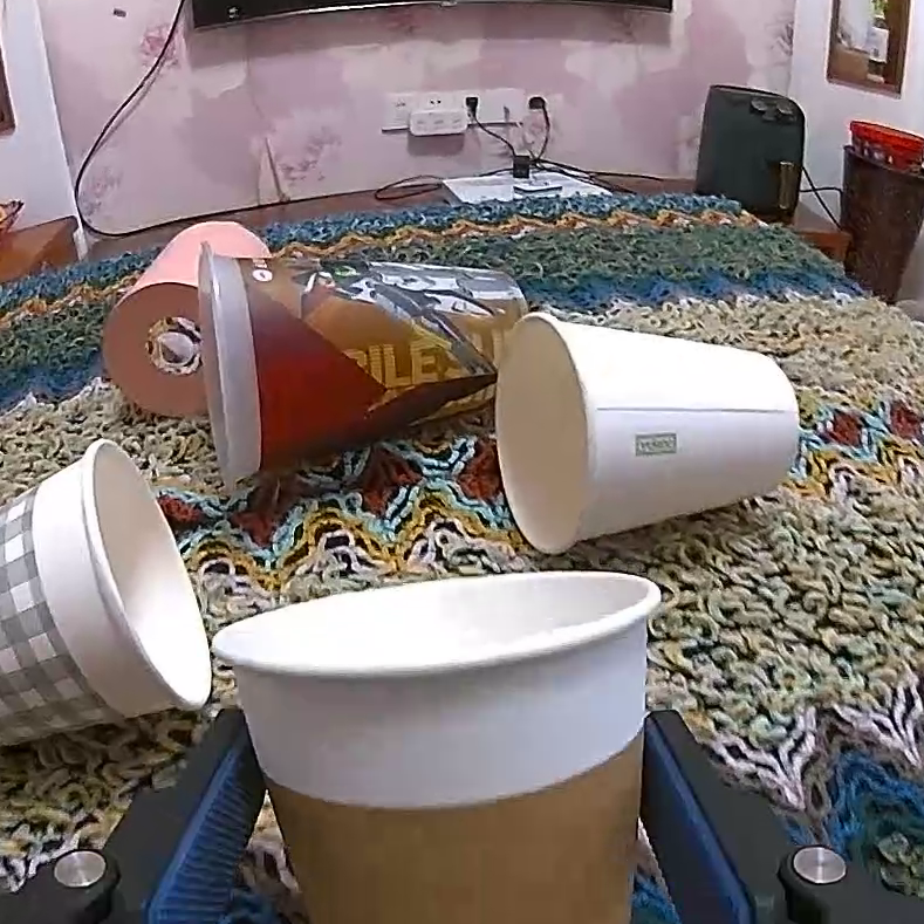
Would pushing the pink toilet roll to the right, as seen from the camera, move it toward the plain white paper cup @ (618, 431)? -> Yes
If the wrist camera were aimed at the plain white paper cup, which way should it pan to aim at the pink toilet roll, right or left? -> Left
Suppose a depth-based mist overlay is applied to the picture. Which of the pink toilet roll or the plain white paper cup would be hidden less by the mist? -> The plain white paper cup
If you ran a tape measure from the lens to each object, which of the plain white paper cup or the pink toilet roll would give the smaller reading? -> The plain white paper cup
